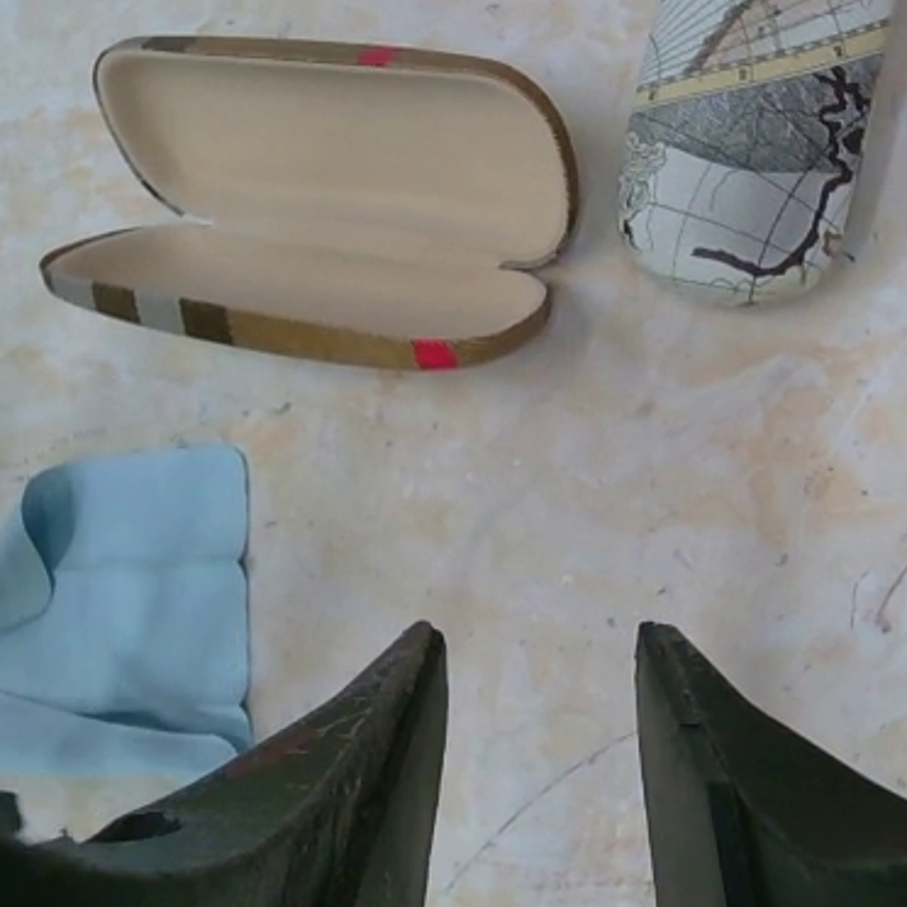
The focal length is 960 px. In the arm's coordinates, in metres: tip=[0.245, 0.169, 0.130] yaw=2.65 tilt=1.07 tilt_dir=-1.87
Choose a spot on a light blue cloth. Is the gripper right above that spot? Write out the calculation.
Light blue cloth: pixel (91, 654)
Where the gripper would land: (691, 652)
Offset right in the picture ≈ -0.207 m
Offset up in the picture ≈ -0.001 m
Picture right, in the arm's axes = (cos(yaw), sin(yaw)) = (cos(2.65), sin(2.65)) = (-0.882, 0.472)
Picture up, in the arm's axes = (-sin(yaw), cos(yaw)) = (-0.472, -0.882)
Move = offset right × picture right + offset up × picture up = -0.207 × (-0.882, 0.472) + (-0.001) × (-0.472, -0.882) = (0.183, -0.097) m
Goal = tip + move = (0.245, 0.169) + (0.183, -0.097) = (0.428, 0.072) m
Distance to move = √(0.183² + (-0.097)²) = 0.207 m
Lined up (within 0.02 m)? 0.207 ≥ 0.02, so no
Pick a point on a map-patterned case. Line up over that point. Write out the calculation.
Map-patterned case: pixel (774, 15)
Where the gripper would land: (691, 652)
Offset right in the picture ≈ 0.032 m
Offset up in the picture ≈ 0.154 m
Picture right, in the arm's axes = (cos(yaw), sin(yaw)) = (cos(2.65), sin(2.65)) = (-0.882, 0.472)
Picture up, in the arm's axes = (-sin(yaw), cos(yaw)) = (-0.472, -0.882)
Move = offset right × picture right + offset up × picture up = 0.032 × (-0.882, 0.472) + 0.154 × (-0.472, -0.882) = (-0.101, -0.121) m
Goal = tip + move = (0.245, 0.169) + (-0.101, -0.121) = (0.144, 0.048) m
Distance to move = √((-0.101)² + (-0.121)²) = 0.158 m
Lined up before the move (within 0.02 m)? 0.158 ≥ 0.02, so no
